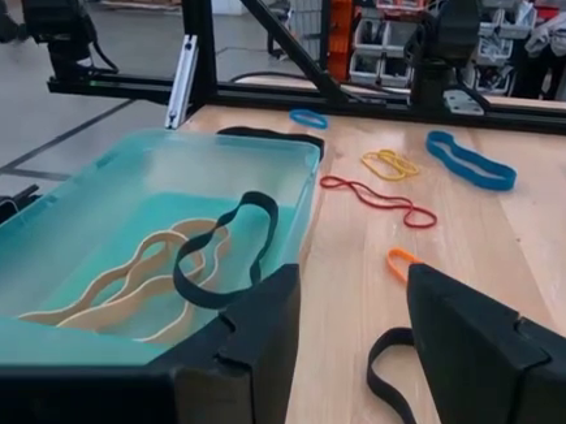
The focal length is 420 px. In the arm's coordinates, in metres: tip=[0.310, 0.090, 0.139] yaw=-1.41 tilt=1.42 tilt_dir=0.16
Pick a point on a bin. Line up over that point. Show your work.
Bin: pixel (48, 252)
Where the gripper would land: below the image
Gap right in the image ≈ -0.205 m
Gap up in the image ≈ 0.168 m
Image right, in the arm's axes = (cos(yaw), sin(yaw)) = (cos(-1.41), sin(-1.41)) = (0.160, -0.987)
Image up, in the arm's axes = (-sin(yaw), cos(yaw)) = (0.987, 0.160)
Move = gap right × image right + gap up × image up = -0.205 × (0.160, -0.987) + 0.168 × (0.987, 0.160) = (0.133, 0.229) m
Goal = tip + move = (0.310, 0.090) + (0.133, 0.229) = (0.443, 0.319) m
Length of the move = √(0.133² + 0.229²) = 0.265 m
Already lined up (within 0.02 m)? 0.265 ≥ 0.02, so no
